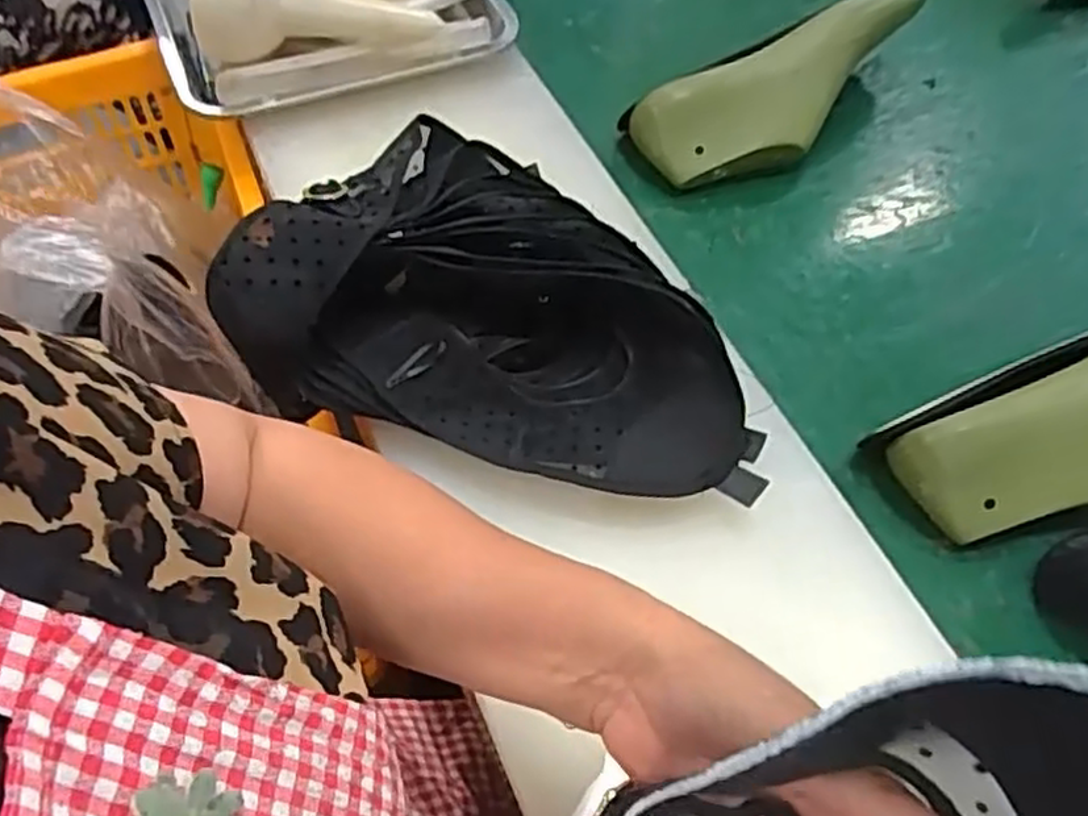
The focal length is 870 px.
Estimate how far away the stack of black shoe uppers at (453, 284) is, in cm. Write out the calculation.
Edges: (209, 305), (762, 438)
Physical size ≈ 35.7 cm
Apparent size = √((762 − 209)² + (438 − 305)²) = 569 px
Distance = focal length × physical size ÷ apparent size = 870 × 35.7 ÷ 569 = 54.6 cm
